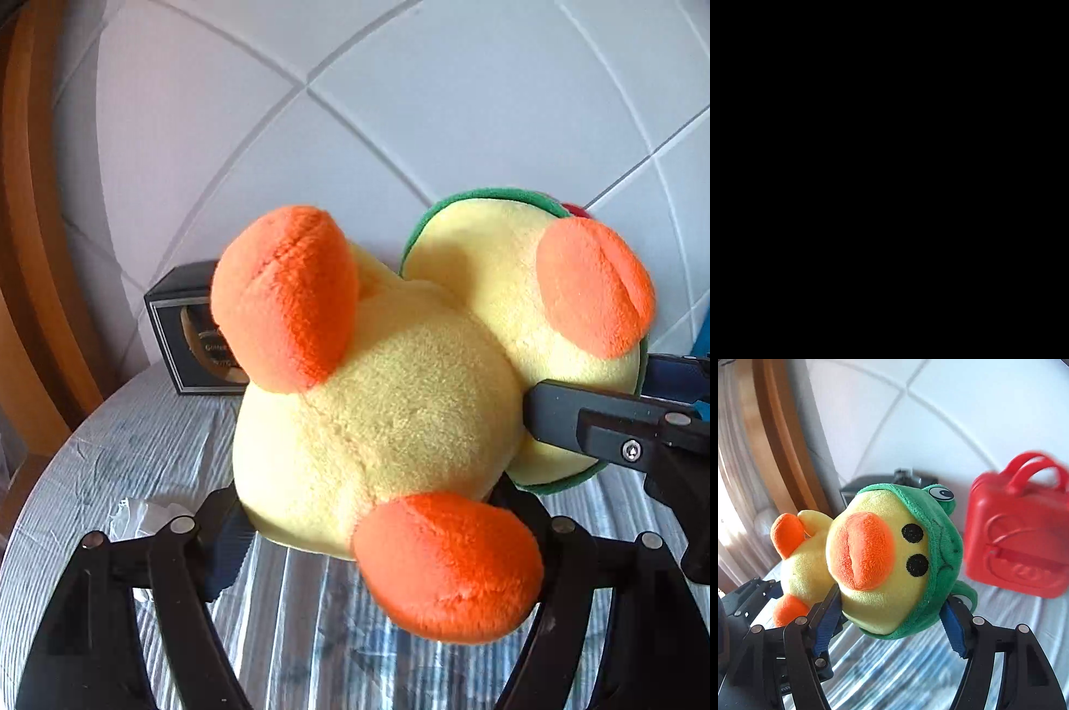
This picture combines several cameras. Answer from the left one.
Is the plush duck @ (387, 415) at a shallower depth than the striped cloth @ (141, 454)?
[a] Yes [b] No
[a] Yes
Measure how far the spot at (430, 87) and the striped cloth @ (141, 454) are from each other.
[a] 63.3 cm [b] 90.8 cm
[a] 63.3 cm
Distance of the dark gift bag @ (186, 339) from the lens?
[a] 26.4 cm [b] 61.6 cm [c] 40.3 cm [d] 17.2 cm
[c] 40.3 cm
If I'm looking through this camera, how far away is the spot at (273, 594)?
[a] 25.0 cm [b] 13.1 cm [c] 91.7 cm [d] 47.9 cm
[a] 25.0 cm
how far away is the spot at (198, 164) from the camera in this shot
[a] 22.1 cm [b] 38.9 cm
[b] 38.9 cm
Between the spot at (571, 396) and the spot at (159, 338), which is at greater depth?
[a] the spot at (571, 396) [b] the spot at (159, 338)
[b] the spot at (159, 338)
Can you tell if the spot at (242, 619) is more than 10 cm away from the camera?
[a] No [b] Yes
[b] Yes
